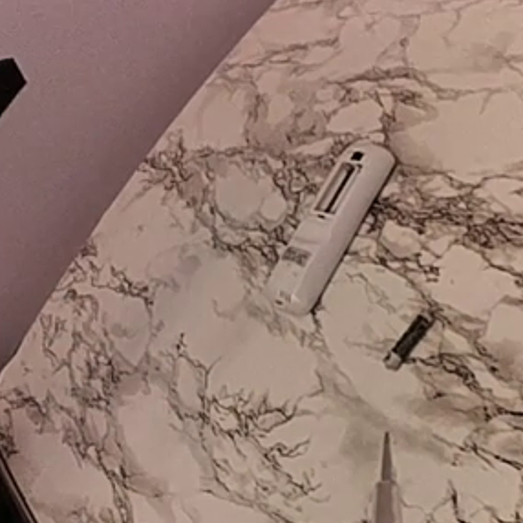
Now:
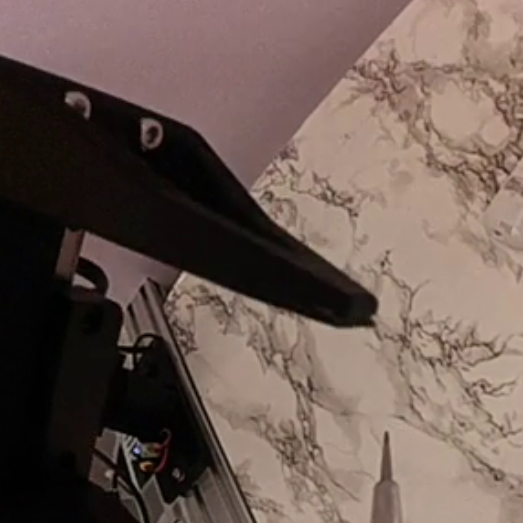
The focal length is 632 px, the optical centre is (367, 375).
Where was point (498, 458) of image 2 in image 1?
[302, 515]
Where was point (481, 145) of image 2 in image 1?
[262, 221]
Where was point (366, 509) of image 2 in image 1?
out of view
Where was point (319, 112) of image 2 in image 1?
[114, 207]
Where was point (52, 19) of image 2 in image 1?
out of view
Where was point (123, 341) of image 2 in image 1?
out of view
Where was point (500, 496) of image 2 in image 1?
out of view
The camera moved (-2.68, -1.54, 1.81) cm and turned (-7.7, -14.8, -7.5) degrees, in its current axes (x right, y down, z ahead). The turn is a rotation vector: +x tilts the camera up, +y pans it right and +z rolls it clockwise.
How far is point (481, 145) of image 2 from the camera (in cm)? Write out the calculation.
In image 1: (262, 221)
Lens distortion: too large to triangulate
Depth by eye: about 47.4 cm
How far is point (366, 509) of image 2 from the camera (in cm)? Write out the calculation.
In image 1: out of view, so can't triangulate
Depth by eye: about 42.8 cm
